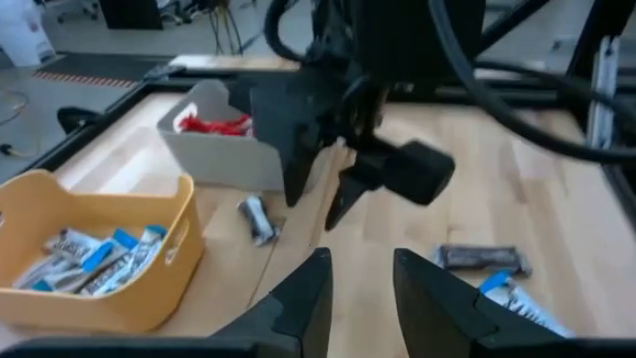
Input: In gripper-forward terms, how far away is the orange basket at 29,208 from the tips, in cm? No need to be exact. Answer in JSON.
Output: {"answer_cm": 24}
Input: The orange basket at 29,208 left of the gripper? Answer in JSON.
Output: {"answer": true}
